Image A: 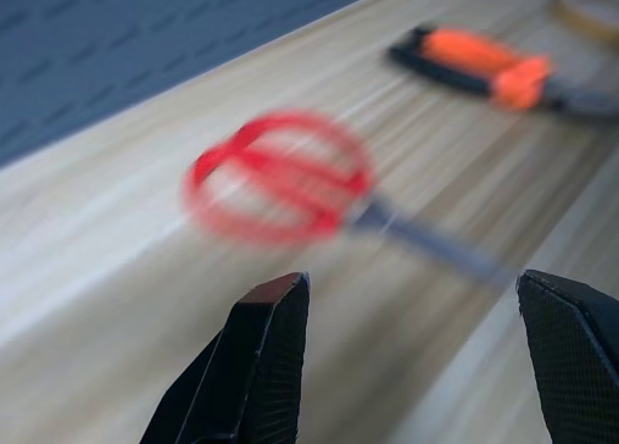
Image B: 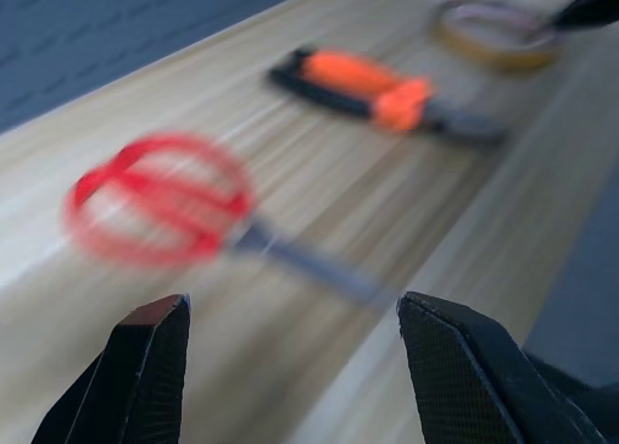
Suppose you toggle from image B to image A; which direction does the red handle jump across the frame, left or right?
right
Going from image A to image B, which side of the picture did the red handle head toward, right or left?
left
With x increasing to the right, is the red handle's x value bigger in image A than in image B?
yes
